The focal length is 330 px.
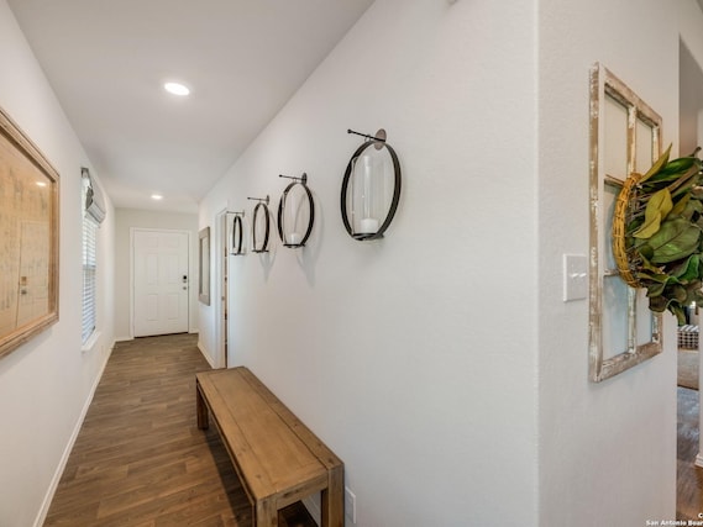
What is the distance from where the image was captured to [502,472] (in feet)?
2.89

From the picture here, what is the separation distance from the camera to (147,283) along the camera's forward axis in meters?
6.13

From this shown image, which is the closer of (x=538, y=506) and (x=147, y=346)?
(x=538, y=506)

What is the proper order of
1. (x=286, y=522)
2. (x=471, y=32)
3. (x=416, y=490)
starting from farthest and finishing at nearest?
(x=286, y=522)
(x=416, y=490)
(x=471, y=32)

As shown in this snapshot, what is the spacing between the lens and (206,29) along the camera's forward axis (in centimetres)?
154

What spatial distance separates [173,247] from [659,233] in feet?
22.8

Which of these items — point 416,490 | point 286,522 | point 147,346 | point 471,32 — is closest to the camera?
point 471,32

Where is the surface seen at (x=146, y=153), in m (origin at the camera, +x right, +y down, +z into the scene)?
(-1.95, -1.05, 3.18)

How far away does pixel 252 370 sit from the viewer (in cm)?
285

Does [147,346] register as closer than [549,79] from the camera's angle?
No

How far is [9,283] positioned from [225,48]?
4.67ft

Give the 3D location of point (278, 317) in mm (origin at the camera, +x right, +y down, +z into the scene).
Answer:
(-507, 379, 2312)

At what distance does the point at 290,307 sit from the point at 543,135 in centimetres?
167

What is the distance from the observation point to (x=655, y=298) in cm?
104

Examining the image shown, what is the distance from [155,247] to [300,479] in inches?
238

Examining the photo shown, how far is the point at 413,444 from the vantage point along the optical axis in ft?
3.81

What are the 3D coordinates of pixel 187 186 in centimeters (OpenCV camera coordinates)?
(-220, -102, 446)

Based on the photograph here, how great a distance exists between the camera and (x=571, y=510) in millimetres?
902

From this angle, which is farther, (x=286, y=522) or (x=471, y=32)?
(x=286, y=522)

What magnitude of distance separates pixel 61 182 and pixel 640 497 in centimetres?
343

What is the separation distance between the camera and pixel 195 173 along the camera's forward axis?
385 cm

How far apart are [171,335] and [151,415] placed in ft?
12.0

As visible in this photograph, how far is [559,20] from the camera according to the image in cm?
86
